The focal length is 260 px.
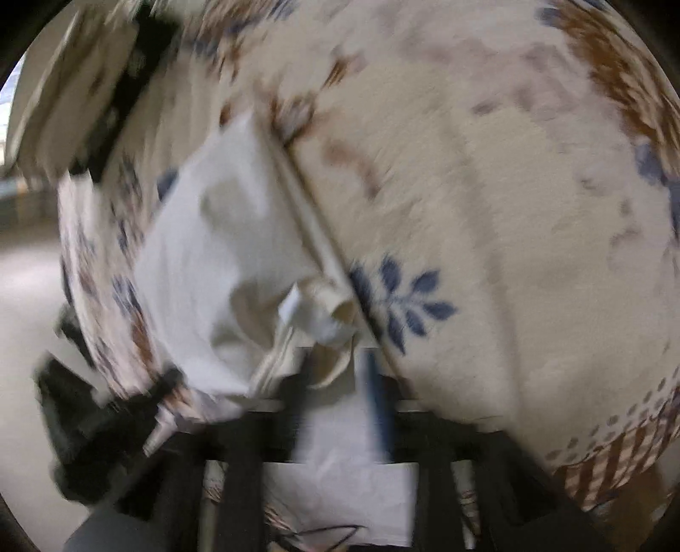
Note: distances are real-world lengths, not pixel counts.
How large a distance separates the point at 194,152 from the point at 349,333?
211 millimetres

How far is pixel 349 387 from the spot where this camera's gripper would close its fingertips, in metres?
0.04

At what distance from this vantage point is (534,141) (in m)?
0.09

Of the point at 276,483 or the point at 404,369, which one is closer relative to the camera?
the point at 404,369

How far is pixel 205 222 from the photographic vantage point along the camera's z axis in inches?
5.21

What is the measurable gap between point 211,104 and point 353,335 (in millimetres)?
233

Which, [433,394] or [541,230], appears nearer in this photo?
[541,230]

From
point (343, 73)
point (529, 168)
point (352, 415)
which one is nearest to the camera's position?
point (529, 168)

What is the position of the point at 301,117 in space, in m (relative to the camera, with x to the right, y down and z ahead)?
(-0.021, -0.107, 0.137)

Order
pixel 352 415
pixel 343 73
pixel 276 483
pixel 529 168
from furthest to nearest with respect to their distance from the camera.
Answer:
1. pixel 276 483
2. pixel 352 415
3. pixel 343 73
4. pixel 529 168

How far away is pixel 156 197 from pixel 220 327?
7.73 inches

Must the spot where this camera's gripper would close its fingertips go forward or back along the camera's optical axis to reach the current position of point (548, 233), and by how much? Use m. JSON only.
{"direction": "back", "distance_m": 0.034}

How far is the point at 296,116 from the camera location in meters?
0.14

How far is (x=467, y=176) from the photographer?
106 millimetres

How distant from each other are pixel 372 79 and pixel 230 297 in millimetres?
151

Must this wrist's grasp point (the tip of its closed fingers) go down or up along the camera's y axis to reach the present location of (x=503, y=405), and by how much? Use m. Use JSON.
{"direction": "down", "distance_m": 0.033}

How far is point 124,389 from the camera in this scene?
0.45 m

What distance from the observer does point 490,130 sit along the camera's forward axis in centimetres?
9.5

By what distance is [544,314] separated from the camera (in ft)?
0.34

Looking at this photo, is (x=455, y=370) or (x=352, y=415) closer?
(x=455, y=370)

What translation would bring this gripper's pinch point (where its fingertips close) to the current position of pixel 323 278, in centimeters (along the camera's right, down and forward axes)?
(-0.8, -4.2, 1.3)

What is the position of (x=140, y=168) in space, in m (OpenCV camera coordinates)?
(-0.248, -0.152, 0.235)

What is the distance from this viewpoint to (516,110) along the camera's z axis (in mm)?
85

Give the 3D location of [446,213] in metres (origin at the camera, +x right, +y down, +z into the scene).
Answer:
(0.054, -0.036, 0.114)

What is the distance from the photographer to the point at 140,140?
0.755ft

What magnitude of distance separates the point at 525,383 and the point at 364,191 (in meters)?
0.14

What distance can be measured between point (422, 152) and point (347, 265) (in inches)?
2.89
